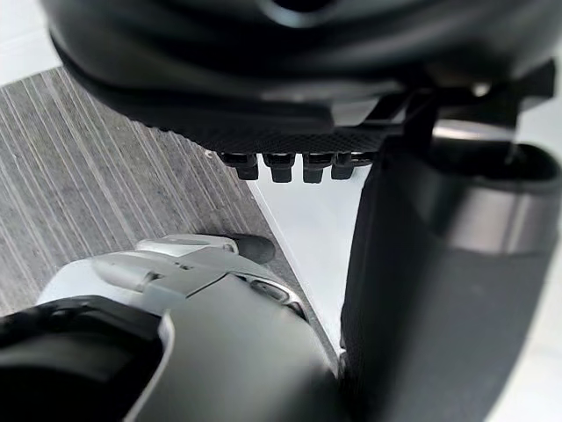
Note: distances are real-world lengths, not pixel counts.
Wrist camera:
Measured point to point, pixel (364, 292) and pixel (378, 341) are 1 centimetre apart.
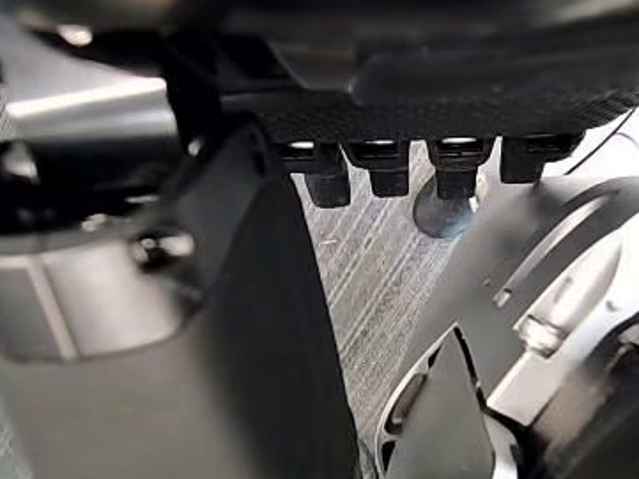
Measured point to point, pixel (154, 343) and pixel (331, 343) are 3 centimetres apart.
